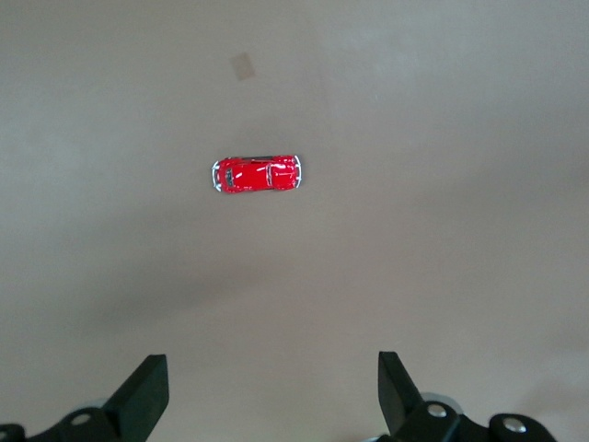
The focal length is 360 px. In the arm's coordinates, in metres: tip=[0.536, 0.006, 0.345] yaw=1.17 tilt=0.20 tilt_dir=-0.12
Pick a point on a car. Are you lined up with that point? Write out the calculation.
Car: at (236, 174)
Spot straight below the gripper: (275, 199)
Offset right in the picture ≈ -0.049 m
Offset up in the picture ≈ 0.040 m
Picture right, in the arm's axes = (cos(yaw), sin(yaw)) = (cos(1.17), sin(1.17)) = (0.390, 0.921)
Picture up, in the arm's axes = (-sin(yaw), cos(yaw)) = (-0.921, 0.390)
Move = offset right × picture right + offset up × picture up = -0.049 × (0.390, 0.921) + 0.040 × (-0.921, 0.390) = (-0.056, -0.030) m
Goal = tip + move = (0.536, 0.006) + (-0.056, -0.030) = (0.480, -0.024) m
Length of the move = √((-0.056)² + (-0.030)²) = 0.064 m
Lined up (within 0.02 m)? 0.064 ≥ 0.02, so no
